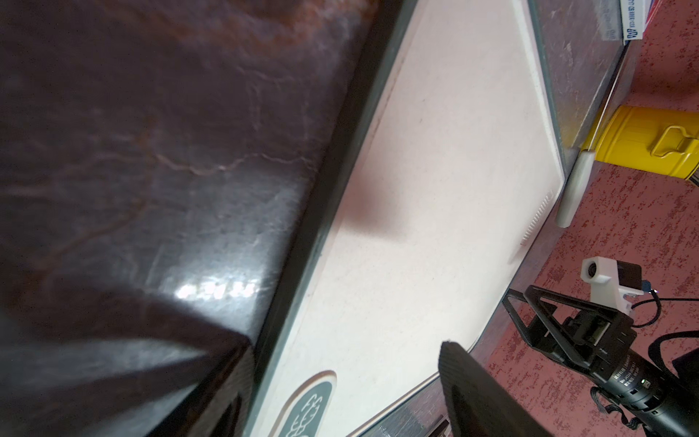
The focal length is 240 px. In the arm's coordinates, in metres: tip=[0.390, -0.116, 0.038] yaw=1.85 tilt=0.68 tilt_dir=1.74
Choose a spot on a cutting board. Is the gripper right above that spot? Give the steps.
Cutting board: at (435, 189)
Where the gripper would land: (319, 319)
Gap right in the picture ≈ 0.069 m
Gap up in the picture ≈ 0.040 m
Picture right, in the arm's axes = (cos(yaw), sin(yaw)) = (cos(1.85), sin(1.85)) = (-0.276, 0.961)
Picture up, in the arm's axes = (-sin(yaw), cos(yaw)) = (-0.961, -0.276)
Move = gap right × picture right + gap up × picture up = 0.069 × (-0.276, 0.961) + 0.040 × (-0.961, -0.276) = (-0.057, 0.055) m
New position = tip + move = (0.390, -0.116) + (-0.057, 0.055) = (0.333, -0.061) m
Distance to move = √((-0.057)² + 0.055²) = 0.079 m
Lined up (within 0.02 m)? 0.079 ≥ 0.02, so no
